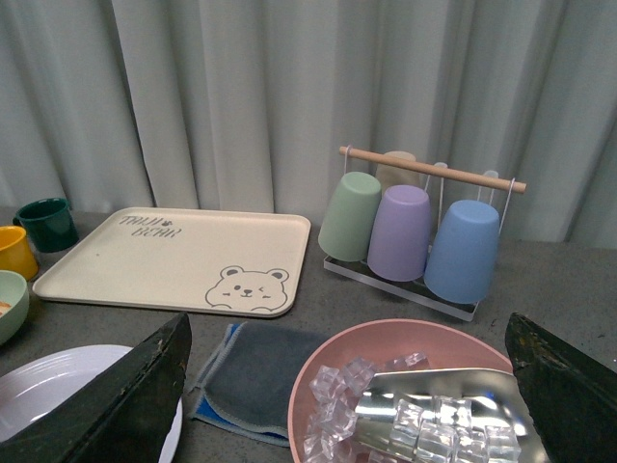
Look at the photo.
The pink ice bowl at (395, 338) has a depth from the camera of 36.1 centimeters.
The camera sees the cup rack at (412, 290) at a depth of 52.8 centimeters.
Relative to the camera, the spot at pixel (65, 265) sits at a depth of 60.2 centimeters.
The spot at pixel (173, 377) has a depth from the camera of 8.8 centimeters.
The distance separating the cup rack at (412, 290) and the pink ice bowl at (395, 338) is roughly 17.8 centimeters.
Measured from the camera, the spot at pixel (352, 246) is 51.4 centimeters away.
When the spot at pixel (32, 112) and the spot at pixel (63, 366) are compared by distance to the camera, the closer is the spot at pixel (63, 366).
